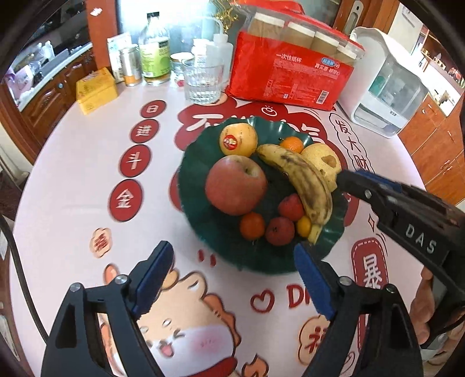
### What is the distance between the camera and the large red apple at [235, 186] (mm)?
176 millimeters

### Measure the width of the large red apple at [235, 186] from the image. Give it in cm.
6.2 centimeters

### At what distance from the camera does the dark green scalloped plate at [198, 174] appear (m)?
0.222 meters

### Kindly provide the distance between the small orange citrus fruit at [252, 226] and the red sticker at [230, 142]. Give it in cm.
10.8 centimeters

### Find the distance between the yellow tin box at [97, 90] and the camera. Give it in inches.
10.5 inches

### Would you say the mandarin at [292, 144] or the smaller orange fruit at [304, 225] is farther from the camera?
the mandarin

